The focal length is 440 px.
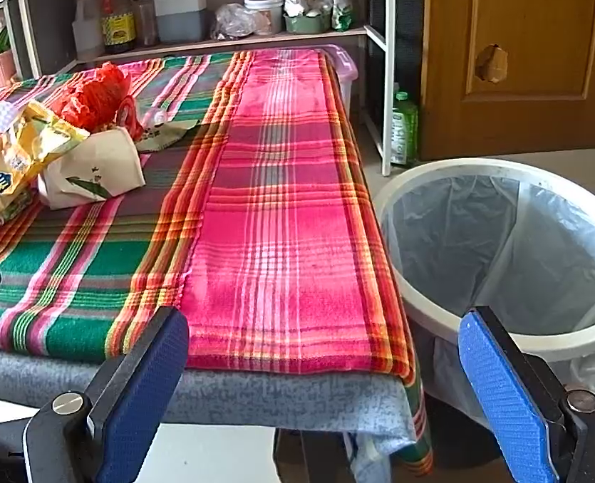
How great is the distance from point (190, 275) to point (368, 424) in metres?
0.122

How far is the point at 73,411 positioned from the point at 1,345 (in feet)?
0.573

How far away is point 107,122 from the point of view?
353 millimetres

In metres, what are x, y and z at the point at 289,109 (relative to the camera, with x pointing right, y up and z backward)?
(-0.009, 0.134, -0.432)

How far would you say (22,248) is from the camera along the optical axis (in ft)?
0.882

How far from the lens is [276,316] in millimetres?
215

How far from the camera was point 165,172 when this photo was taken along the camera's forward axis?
0.343 metres

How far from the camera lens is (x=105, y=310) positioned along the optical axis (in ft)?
0.711

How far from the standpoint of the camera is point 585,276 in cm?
35.5

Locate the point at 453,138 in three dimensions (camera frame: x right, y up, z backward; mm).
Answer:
(492, 320, -1297)

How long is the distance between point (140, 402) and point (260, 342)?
0.382 ft

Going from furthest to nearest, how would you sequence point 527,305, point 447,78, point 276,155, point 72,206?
1. point 447,78
2. point 527,305
3. point 276,155
4. point 72,206

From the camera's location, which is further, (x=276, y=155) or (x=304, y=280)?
(x=276, y=155)

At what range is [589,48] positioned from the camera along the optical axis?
1125mm

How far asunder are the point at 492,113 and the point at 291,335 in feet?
4.261

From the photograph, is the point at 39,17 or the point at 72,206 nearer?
the point at 72,206

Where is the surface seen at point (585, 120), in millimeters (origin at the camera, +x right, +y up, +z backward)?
(1036, 416, -1291)

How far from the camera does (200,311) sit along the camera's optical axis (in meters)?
0.215

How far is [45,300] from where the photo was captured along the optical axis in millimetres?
227

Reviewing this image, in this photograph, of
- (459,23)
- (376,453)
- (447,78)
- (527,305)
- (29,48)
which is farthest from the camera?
(447,78)

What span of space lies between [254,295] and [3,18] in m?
1.263

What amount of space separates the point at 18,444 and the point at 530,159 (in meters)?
1.536

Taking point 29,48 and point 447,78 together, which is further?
point 447,78
